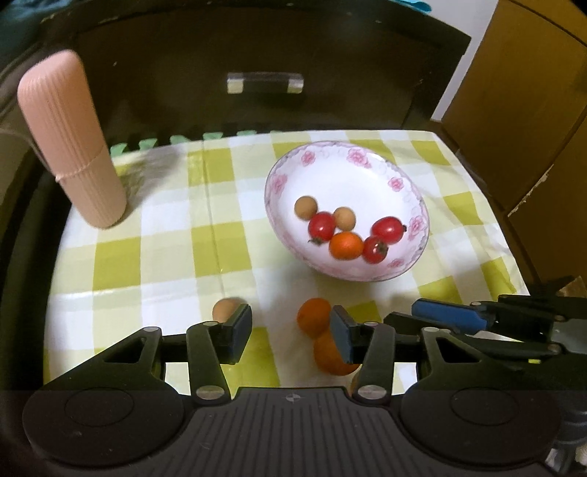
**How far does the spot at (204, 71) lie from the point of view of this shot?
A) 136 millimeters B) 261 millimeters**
B) 261 millimeters

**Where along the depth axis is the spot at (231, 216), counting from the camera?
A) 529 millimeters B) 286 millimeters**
B) 286 millimeters

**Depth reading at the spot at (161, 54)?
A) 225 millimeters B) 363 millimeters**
A) 225 millimeters

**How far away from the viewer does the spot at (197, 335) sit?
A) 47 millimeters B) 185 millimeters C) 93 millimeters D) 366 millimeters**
C) 93 millimeters

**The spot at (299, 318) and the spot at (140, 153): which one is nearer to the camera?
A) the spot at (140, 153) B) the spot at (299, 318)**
B) the spot at (299, 318)

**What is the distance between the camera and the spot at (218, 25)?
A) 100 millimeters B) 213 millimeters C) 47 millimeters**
B) 213 millimeters

